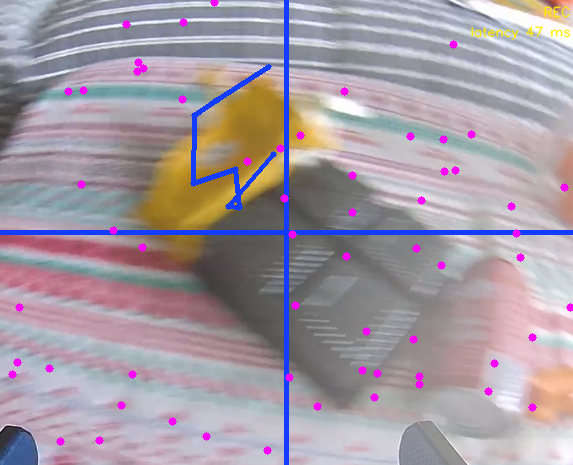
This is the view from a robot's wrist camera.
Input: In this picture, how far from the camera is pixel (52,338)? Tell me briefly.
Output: Depth: 0.197 metres.
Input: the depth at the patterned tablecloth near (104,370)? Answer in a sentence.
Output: The camera is 0.191 metres from the patterned tablecloth near (104,370).
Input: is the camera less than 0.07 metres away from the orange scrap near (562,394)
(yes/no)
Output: No.
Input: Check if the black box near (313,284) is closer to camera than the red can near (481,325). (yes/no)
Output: No.
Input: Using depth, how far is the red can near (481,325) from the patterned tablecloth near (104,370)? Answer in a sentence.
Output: That's roughly 0.191 metres.
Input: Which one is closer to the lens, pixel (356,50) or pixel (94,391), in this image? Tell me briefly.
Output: Closer: pixel (94,391)
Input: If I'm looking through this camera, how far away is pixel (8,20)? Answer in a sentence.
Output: It's roughly 0.377 metres from the lens.
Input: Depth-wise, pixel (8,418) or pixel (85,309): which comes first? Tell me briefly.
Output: pixel (8,418)
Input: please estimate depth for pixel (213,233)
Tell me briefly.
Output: Looks like 0.210 metres.
